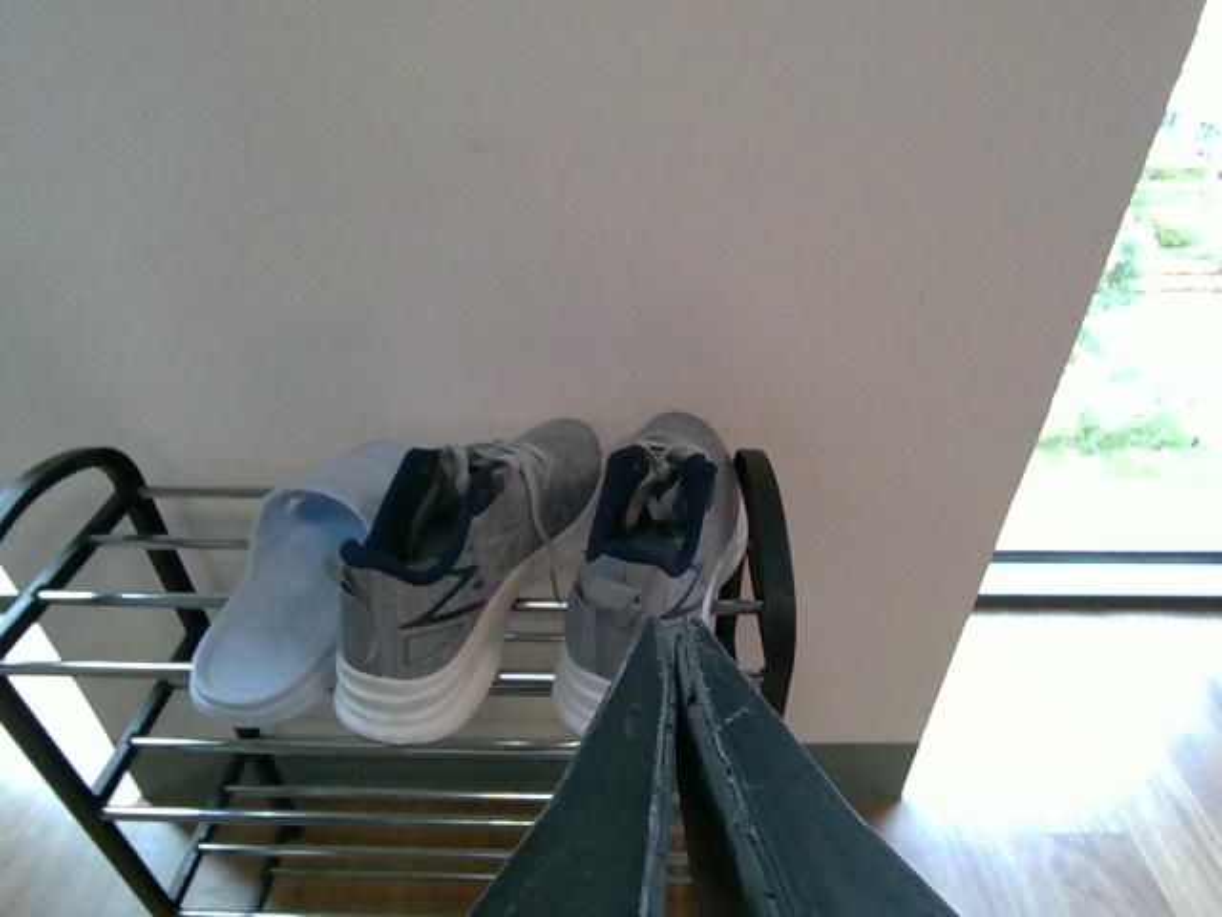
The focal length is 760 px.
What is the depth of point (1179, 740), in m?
1.05
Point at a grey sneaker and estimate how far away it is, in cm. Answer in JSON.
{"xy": [478, 520], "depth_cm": 41.1}
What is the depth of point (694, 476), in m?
0.42
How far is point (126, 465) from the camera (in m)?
0.60
